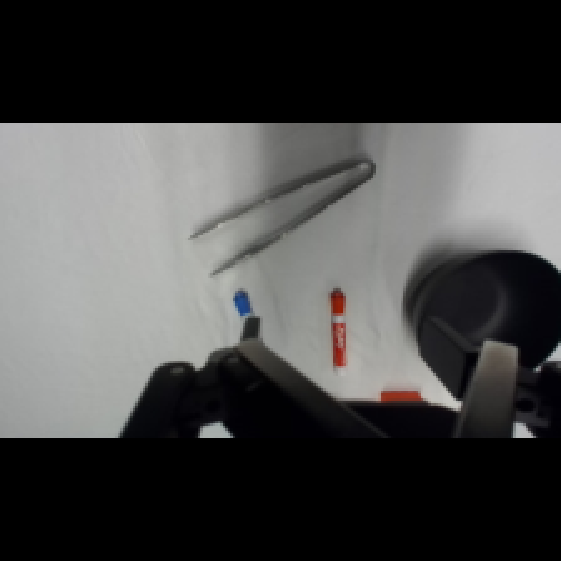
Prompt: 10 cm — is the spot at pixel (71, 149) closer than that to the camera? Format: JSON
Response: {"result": false}

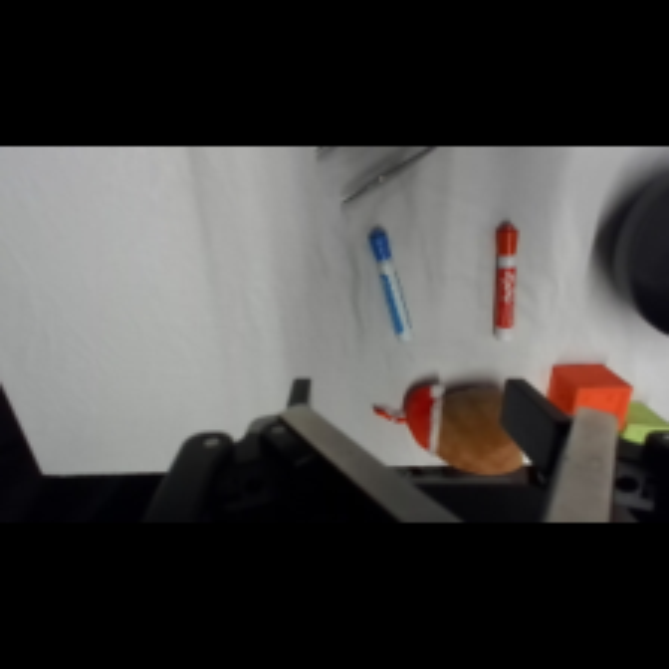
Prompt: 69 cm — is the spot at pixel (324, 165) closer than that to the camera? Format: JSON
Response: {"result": true}

